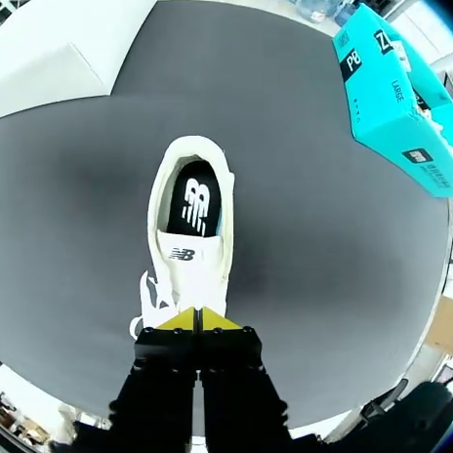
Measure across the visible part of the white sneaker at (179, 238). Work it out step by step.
Actual size ≈ 7.4 cm
Edge pixels: (148, 234), (233, 247)
Size in pixels = √((233 − 148)² + (247 − 234)²) = 86 px
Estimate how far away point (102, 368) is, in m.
0.281
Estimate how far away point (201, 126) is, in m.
0.250
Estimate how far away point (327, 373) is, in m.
0.292
